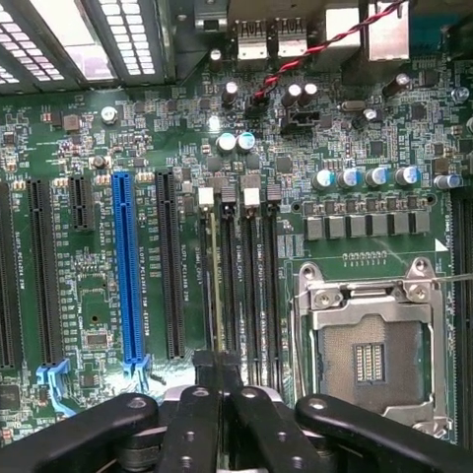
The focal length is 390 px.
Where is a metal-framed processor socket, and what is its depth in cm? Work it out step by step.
Location: (370, 349)
Opposite edges: (294, 352), (444, 346)
Size in pixels = sqrt((444 - 294)^2 + (352 - 346)^2) = 150 px
Actual size: about 7.7 cm
Distance = focal length * actual size / size in pixels = 390 * 7.7 / 150 = 20.0 cm
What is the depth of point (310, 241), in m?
0.19
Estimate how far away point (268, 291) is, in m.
0.19
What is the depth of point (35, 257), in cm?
18.9
